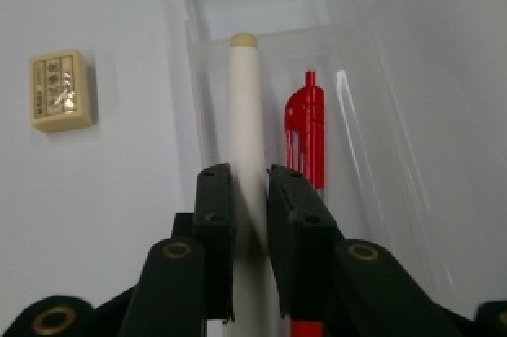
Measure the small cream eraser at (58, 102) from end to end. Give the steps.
Physical size ≈ 3.5 cm
Edges: (53, 52), (62, 131)
Apparent size = √((62 - 53)² + (131 - 52)²) = 80 px
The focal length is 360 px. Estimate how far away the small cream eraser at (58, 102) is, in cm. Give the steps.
Depth = focal length · physical size / apparent size = 360 · 3.5 / 80 = 15.8 cm
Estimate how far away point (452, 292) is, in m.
0.133
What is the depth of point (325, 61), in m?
0.161
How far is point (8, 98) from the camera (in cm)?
16.5
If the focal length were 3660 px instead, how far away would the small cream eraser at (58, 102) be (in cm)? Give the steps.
Depth = focal length · physical size / apparent size = 3660 · 3.5 / 80 = 160.1 cm
